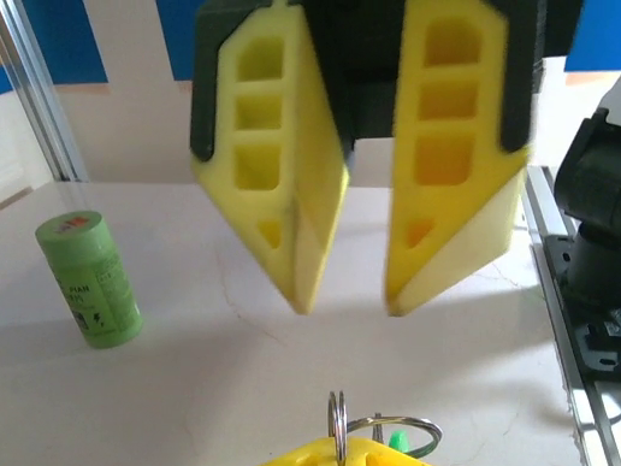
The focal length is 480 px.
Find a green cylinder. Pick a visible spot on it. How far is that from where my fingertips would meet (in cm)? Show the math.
Where the fingertips would meet: at (343, 464), depth ≈ 9.4 cm
Green cylinder: at (90, 281), depth ≈ 36.6 cm
Forward = object depth - fingertip depth = 36.6 - 9.4 = 27.2 cm
Right of the fingertips ≈ -19.1 cm
Down from the fingertips ≈ -4.0 cm
Straight-line distance = √(forward² + right² + down²) = √(27.2² + (-19.1)² + (-4.0)²) = 33.5 cm
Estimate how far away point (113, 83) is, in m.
0.719
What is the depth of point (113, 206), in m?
0.648
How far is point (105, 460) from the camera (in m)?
0.310
